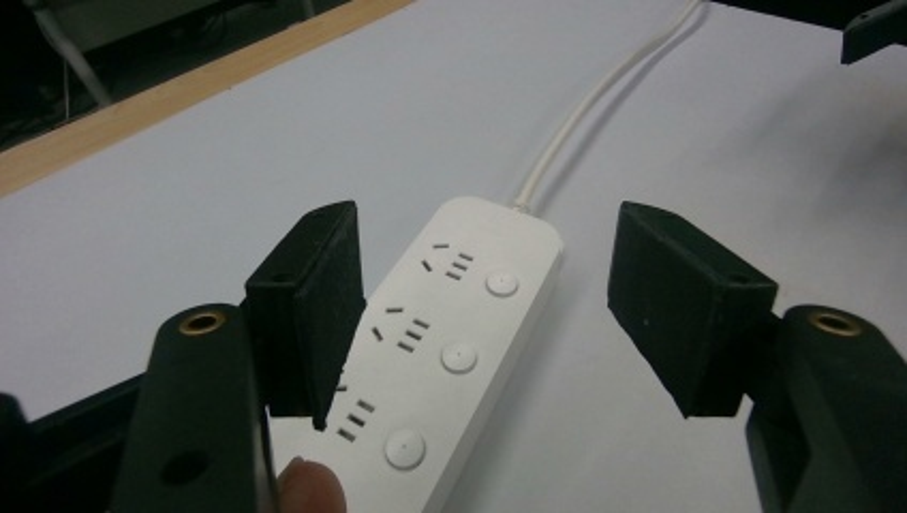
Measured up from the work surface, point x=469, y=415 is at 30 mm.
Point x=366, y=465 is 30 mm above the work surface.
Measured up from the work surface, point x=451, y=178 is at 0 mm.
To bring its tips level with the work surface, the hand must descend 120 mm.
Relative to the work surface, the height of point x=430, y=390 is 30 mm.
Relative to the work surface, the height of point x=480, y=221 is 32 mm.
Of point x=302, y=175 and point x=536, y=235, point x=536, y=235 is higher.
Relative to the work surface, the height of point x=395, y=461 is 32 mm.
